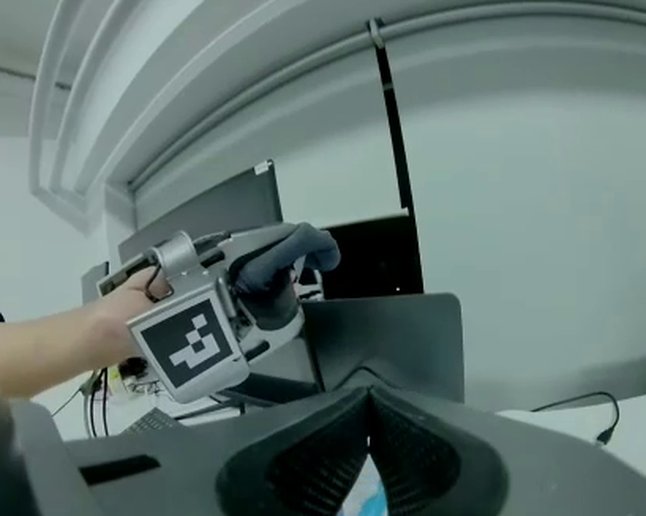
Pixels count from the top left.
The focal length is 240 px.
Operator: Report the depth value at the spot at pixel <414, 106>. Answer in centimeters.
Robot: Around 55.5 centimeters.
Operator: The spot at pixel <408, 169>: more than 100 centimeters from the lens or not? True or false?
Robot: False.
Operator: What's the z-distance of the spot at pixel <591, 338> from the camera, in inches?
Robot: Around 14.1 inches.
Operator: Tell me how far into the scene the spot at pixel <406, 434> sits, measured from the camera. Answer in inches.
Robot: Around 2.9 inches.
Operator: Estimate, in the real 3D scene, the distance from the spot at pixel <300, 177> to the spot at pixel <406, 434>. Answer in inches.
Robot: Around 30.1 inches.
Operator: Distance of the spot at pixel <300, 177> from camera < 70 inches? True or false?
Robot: True.
